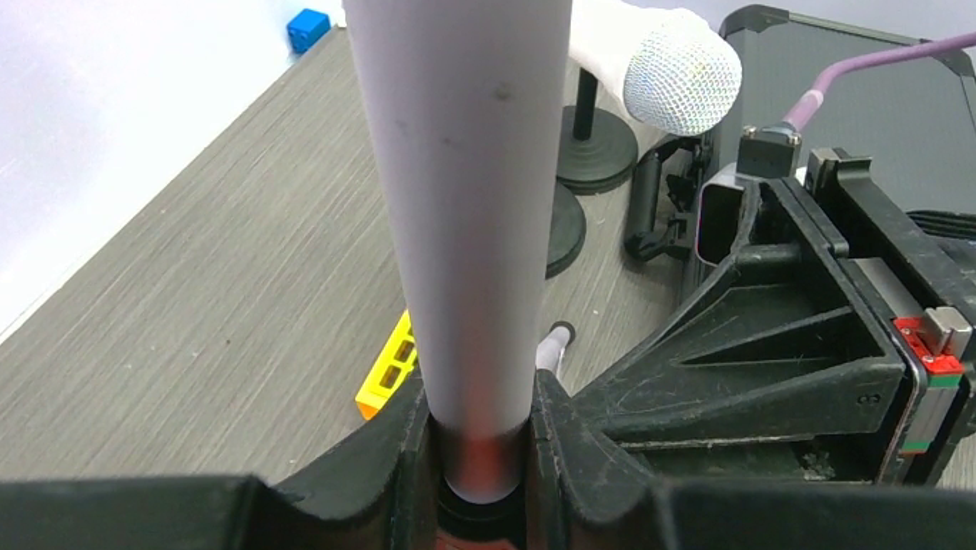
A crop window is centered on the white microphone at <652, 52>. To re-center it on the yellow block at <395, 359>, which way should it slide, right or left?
Left.
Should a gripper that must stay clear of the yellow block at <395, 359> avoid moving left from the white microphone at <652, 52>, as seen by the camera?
Yes.
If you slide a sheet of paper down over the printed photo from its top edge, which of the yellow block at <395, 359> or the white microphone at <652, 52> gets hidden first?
The white microphone.
